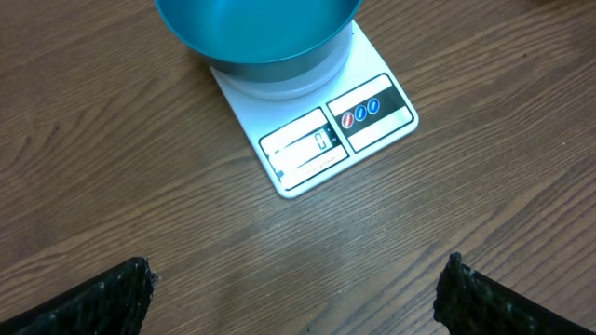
Q: gripper pushed 19in where it points... still short of the blue MODE button seen at (373, 103)?
A) No B) Yes
A: A) No
Q: The blue MODE button seen at (373, 103), left of the hand or right of it?
A) right B) left
A: A) right
Q: Is the scale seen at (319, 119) on the gripper's line, within 0.4in?
A) Yes B) No
A: B) No
